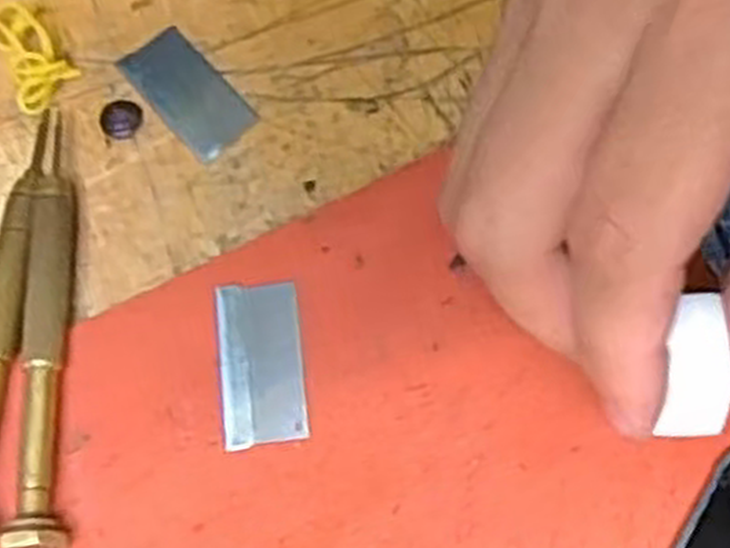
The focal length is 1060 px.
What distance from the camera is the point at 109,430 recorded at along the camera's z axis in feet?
0.804

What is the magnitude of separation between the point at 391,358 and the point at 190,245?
2.37 inches

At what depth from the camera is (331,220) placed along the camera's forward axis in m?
0.260

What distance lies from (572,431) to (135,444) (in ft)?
0.324

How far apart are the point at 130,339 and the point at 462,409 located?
0.080 metres

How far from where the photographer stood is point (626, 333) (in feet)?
0.594

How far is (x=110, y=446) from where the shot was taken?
0.244m

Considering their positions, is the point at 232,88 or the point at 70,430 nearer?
the point at 70,430

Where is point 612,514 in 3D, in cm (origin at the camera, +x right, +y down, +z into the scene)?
(5.4, 5.2, 22.3)

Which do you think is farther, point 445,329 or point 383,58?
point 383,58

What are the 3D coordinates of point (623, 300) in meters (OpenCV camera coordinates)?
(0.044, 0.004, 0.178)

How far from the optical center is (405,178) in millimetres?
260

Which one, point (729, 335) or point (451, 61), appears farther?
point (451, 61)

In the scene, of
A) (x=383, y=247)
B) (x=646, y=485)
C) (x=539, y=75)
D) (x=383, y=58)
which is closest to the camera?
(x=539, y=75)

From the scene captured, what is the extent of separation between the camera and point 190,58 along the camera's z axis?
28.6cm

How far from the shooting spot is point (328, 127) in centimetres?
27.5

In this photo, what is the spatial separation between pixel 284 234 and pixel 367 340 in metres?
0.035

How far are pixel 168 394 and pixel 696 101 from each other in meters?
0.138

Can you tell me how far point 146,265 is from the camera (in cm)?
26.6

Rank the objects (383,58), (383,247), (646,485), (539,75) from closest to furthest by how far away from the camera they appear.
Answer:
(539,75) < (646,485) < (383,247) < (383,58)

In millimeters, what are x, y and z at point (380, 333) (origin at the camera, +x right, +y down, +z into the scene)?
(4, 14, 246)

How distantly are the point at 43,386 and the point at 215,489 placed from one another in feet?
0.149

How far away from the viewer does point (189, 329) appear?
252 millimetres
